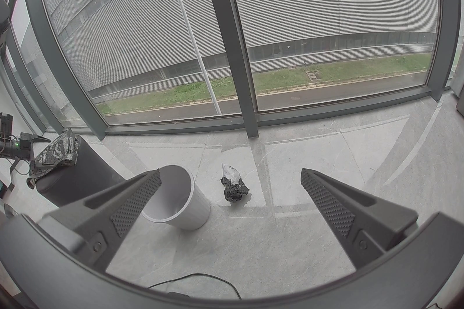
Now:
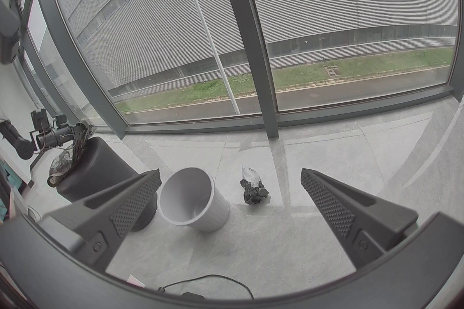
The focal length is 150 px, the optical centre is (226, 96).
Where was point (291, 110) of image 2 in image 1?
[270, 110]
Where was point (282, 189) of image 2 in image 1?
[262, 186]
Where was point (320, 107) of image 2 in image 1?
[299, 108]
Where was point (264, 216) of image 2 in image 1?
[245, 213]
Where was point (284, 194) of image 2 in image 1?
[264, 191]
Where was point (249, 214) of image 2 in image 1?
[230, 211]
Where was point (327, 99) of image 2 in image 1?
[305, 100]
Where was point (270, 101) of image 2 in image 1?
[250, 102]
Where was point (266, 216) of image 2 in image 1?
[247, 213]
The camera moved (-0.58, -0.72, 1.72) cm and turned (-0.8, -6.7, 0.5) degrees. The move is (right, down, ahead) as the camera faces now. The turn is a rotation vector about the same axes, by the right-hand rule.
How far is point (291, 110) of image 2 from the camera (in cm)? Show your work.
In image 1: (270, 110)
Lens distortion: small
With the camera's turn undone = (270, 110) rotated by (0.8, 6.7, -0.5) degrees = (290, 108)
Shift in y = 108 - 110 = -2 px, too small to triangulate
Depth by eye: about 80.5 cm
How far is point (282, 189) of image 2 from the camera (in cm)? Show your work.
In image 1: (262, 186)
Lens distortion: too large to triangulate
Depth by eye: about 54.8 cm
